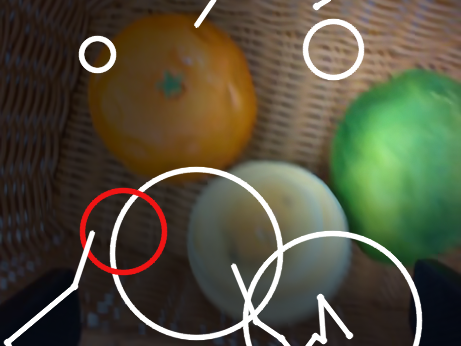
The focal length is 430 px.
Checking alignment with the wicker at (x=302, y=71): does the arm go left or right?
Right
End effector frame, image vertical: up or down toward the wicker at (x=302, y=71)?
Up
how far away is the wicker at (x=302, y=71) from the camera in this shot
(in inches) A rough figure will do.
9 inches
